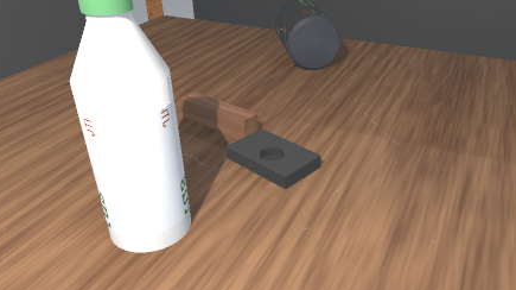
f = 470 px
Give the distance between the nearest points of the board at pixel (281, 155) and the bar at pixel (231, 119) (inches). Approx. 0.4 inches
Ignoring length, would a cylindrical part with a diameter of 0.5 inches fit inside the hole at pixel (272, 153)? Yep
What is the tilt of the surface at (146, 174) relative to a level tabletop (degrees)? Approx. 90°
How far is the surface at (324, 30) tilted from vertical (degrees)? Approx. 0°
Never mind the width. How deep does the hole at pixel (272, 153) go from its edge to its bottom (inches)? Approx. 0.3 inches
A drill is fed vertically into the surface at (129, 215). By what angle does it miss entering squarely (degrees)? Approx. 90°
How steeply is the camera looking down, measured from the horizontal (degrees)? Approx. 30°
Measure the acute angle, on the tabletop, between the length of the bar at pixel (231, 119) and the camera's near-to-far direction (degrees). Approx. 48°
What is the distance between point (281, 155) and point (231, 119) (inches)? Approx. 2.8 inches
